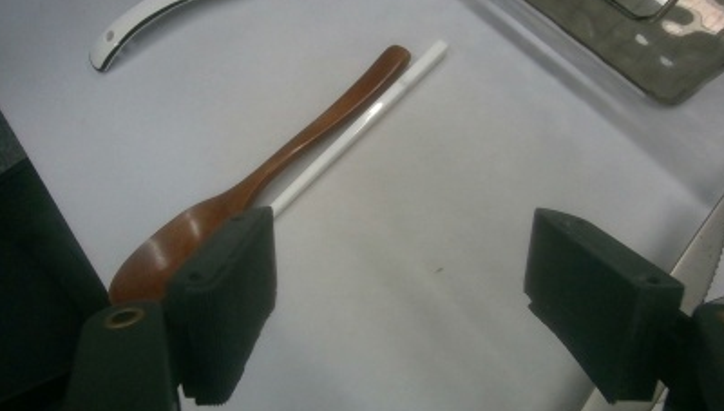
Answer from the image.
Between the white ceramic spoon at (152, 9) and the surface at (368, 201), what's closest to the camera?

The surface at (368, 201)

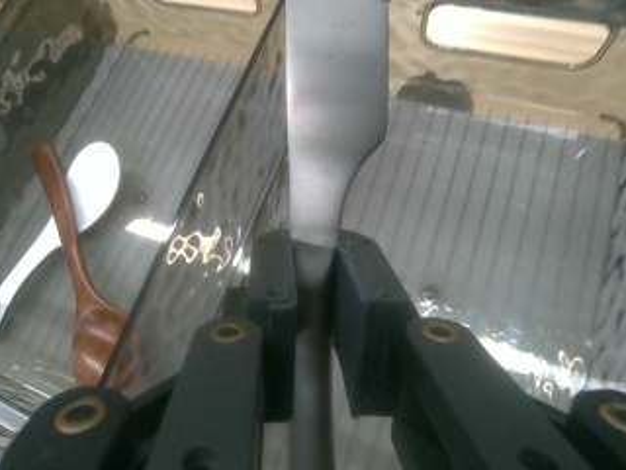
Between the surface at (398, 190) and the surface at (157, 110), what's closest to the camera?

The surface at (398, 190)

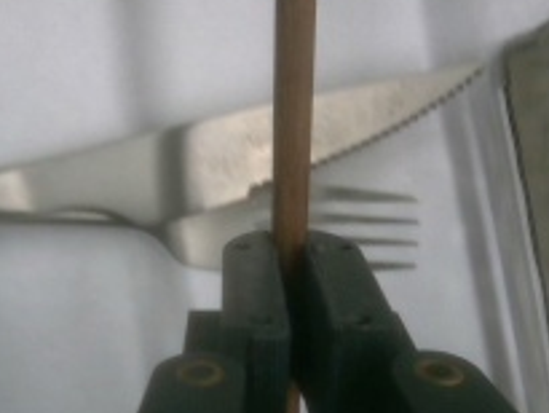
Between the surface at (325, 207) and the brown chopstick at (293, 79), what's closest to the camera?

The brown chopstick at (293, 79)

